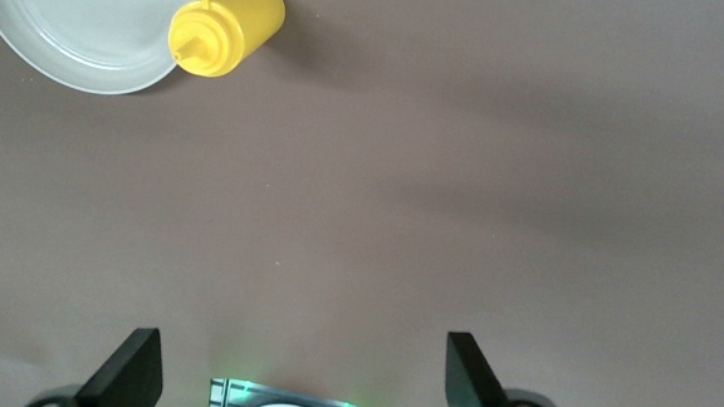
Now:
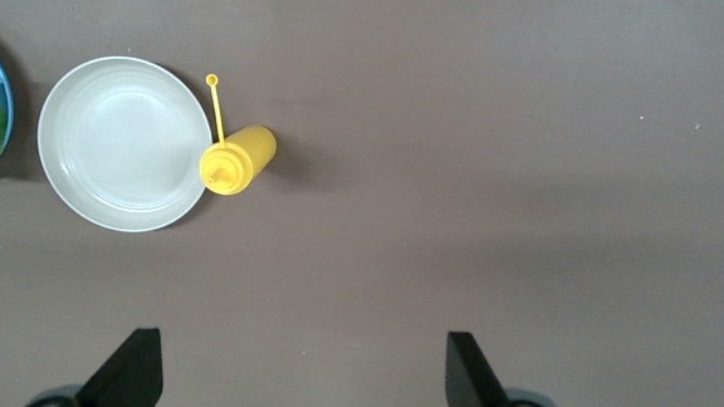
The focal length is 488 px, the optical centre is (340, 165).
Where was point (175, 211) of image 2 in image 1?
[144, 76]
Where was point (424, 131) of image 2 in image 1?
[481, 35]
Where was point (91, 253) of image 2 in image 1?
[38, 106]
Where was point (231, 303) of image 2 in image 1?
[202, 196]
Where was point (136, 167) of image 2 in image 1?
[99, 9]
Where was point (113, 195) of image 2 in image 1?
[68, 40]
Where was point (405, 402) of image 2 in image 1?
[378, 333]
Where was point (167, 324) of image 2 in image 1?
[125, 205]
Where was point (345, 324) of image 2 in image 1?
[329, 244]
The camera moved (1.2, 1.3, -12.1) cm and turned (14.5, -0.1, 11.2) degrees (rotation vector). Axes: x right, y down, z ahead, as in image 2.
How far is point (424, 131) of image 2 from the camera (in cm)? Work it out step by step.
Match in image 1: (481, 35)
Lens distortion: small
With the camera's turn undone = (481, 35) rotated by (-14.5, 0.1, -11.2) degrees = (461, 137)
Shift in x = 461 − 424 = 37 px
Pixels from centre = 461 − 340 = 121 px
Depth = (focal length × move right − pixels from centre × move ahead) ÷ shift = (488 × 1.2 − 121 × (-12.1)) ÷ 37 = (585.6 − (-1464.1)) ÷ 37 = 2049.7 ÷ 37 = 55.4 cm
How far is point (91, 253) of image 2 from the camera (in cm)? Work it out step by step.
Match in image 1: (38, 106)
Lens distortion: small
With the camera's turn undone = (38, 106) rotated by (-14.5, 0.1, -11.2) degrees = (40, 290)
Shift in x = 40 − 91 = -51 px
Pixels from centre = 40 − 340 = -300 px
Depth = (focal length × move right − pixels from centre × move ahead) ÷ shift = (488 × 1.2 − (-300) × (-12.1)) ÷ (-51) = (585.6 − 3630) ÷ (-51) = -3044.4 ÷ (-51) = 59.7 cm
